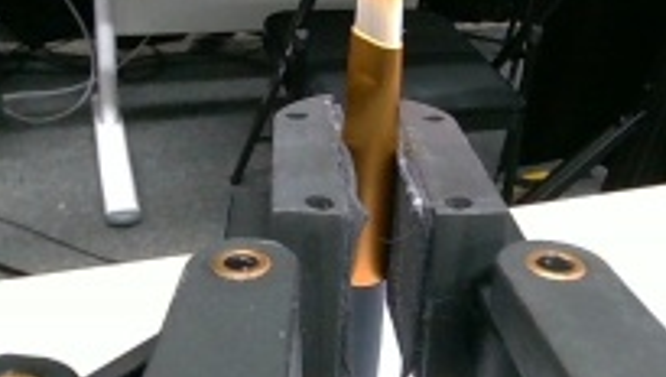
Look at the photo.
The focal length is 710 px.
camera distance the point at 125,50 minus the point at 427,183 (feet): 6.1
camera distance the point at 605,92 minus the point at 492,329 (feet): 4.4
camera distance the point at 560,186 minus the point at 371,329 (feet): 4.3
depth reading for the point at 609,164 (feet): 4.9
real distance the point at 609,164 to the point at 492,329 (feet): 5.0
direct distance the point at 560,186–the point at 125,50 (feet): 4.0
